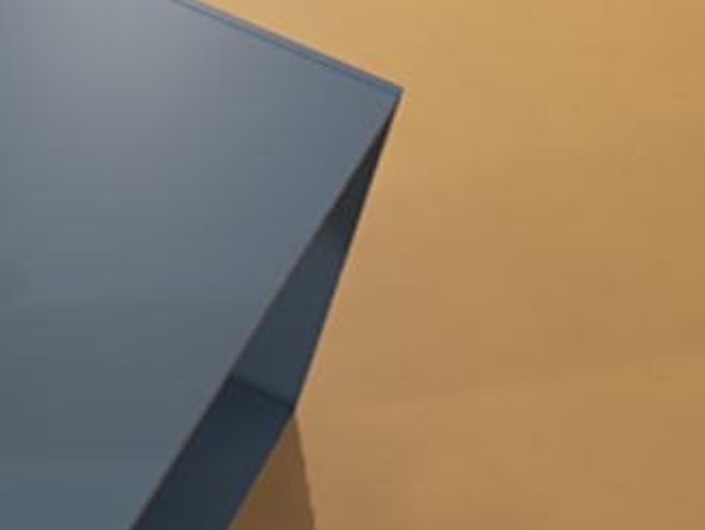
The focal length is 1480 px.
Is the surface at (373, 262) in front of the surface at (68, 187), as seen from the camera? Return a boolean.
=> false
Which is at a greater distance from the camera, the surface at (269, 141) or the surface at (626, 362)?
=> The surface at (626, 362) is farther.
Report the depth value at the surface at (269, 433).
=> The depth is 90.4 centimeters.
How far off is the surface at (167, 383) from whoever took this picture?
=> I'd estimate 58.4 centimeters.
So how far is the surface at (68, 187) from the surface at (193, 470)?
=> I'd say 27.6 centimeters.
